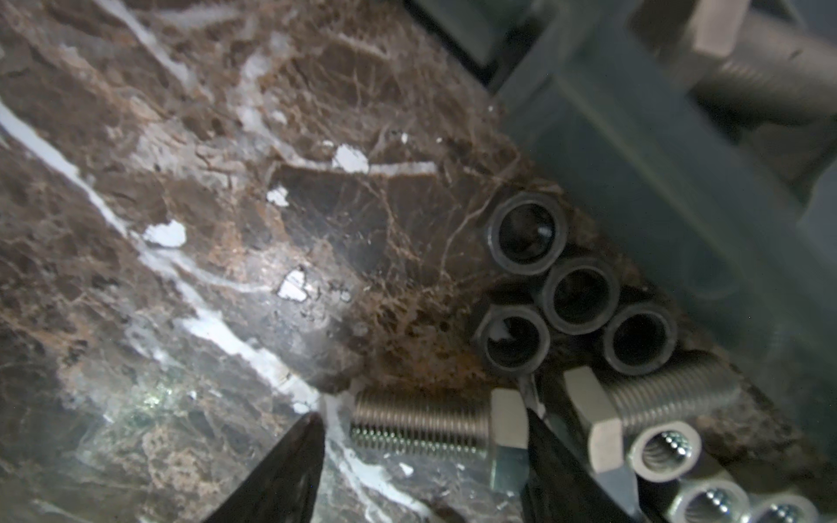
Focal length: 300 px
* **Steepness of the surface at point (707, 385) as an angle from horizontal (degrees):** 29
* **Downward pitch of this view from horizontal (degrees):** 76
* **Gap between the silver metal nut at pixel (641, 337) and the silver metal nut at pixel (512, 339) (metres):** 0.014
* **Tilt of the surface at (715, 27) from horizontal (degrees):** 10
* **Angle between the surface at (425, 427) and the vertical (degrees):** 61
